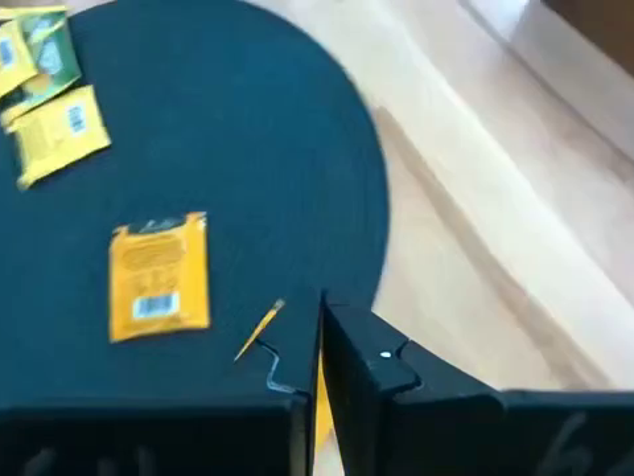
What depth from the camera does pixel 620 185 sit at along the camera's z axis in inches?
10.28

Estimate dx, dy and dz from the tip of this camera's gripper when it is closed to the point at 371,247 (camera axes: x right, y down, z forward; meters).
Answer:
(0.030, -0.012, 0.153)

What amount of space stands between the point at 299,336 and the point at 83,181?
0.283 metres

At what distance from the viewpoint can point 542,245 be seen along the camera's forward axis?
25.5 cm

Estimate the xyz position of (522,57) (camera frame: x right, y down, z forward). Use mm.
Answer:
(136, -120, 293)

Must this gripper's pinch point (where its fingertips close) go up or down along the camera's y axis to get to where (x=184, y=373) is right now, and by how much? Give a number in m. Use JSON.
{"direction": "down", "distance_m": 0.063}

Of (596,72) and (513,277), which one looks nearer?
(513,277)

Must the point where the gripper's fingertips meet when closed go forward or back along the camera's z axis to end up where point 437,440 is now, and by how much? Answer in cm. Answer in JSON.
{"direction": "back", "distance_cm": 6.2}

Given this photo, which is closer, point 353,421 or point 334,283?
point 353,421

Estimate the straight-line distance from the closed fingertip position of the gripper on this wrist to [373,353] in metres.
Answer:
0.039

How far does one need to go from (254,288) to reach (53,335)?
13.6 centimetres

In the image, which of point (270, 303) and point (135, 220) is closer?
point (270, 303)

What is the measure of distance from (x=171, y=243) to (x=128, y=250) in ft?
0.099

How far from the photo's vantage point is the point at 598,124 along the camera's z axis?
0.274 m

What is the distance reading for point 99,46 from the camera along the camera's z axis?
33.5cm

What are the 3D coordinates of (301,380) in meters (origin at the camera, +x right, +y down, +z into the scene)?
(-0.002, 0.020, 0.062)

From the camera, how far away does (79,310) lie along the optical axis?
26.9 cm

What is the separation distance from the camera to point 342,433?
0.087 m

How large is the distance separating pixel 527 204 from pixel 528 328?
73 mm

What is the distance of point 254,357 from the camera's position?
0.068 m

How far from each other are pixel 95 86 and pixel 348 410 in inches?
13.25

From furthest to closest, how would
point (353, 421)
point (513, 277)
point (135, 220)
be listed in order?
point (135, 220)
point (513, 277)
point (353, 421)

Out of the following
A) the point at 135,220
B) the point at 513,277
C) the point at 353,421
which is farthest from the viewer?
the point at 135,220

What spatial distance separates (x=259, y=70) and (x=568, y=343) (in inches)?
10.27

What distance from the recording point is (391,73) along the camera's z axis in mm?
300

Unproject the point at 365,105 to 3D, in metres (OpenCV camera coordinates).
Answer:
(0.032, -0.090, 0.293)

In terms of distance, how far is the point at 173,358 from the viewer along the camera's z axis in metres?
0.254
